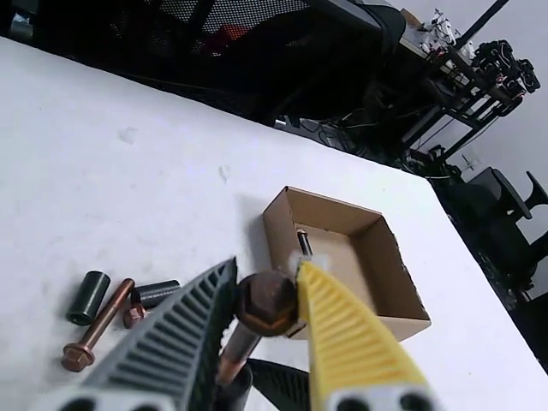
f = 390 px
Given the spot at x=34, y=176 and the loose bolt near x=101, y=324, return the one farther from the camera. My answer is the spot at x=34, y=176.
